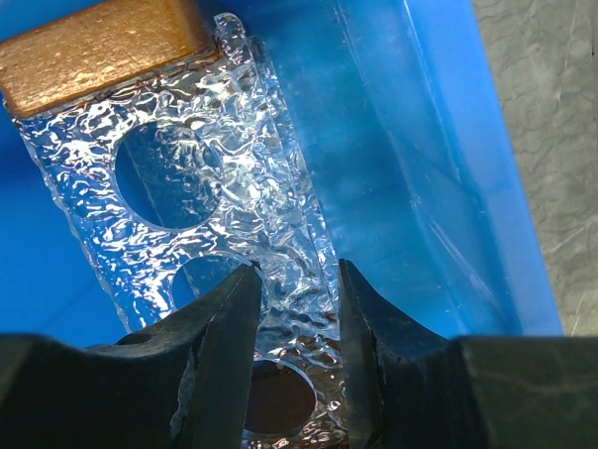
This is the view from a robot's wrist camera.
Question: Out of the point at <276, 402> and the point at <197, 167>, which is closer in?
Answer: The point at <197, 167>.

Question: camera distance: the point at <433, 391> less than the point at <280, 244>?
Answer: Yes.

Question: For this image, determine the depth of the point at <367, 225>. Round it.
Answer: About 8 in.

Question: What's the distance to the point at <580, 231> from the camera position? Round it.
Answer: About 8 in.

